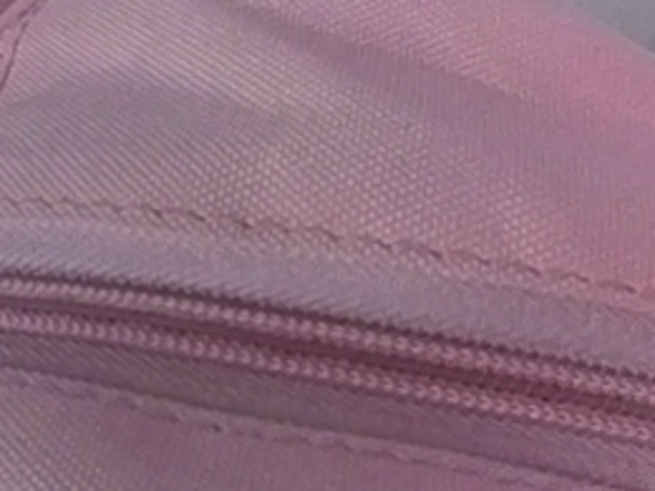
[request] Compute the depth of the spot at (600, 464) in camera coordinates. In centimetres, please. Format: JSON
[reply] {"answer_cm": 8.6}
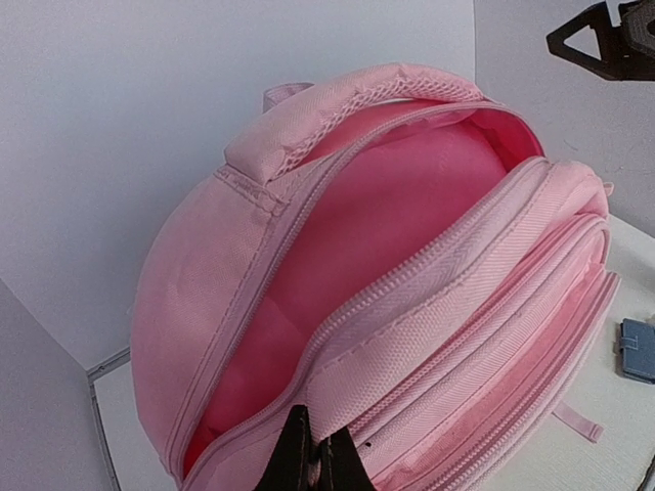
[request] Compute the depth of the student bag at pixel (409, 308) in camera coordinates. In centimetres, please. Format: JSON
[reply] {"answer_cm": 9.2}
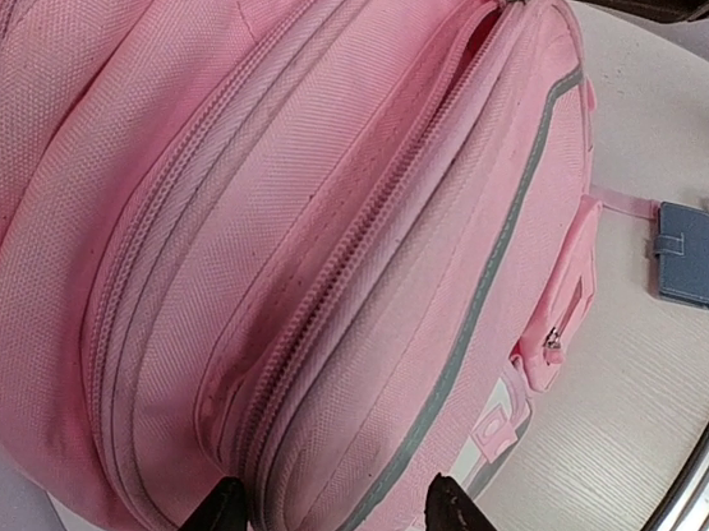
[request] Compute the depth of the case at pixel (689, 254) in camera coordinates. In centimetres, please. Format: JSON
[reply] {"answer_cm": 35.2}
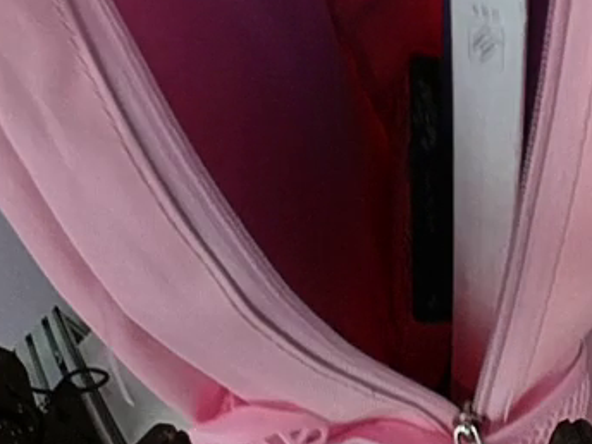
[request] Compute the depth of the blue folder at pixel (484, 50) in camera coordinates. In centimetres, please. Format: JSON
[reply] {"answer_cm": 13.0}
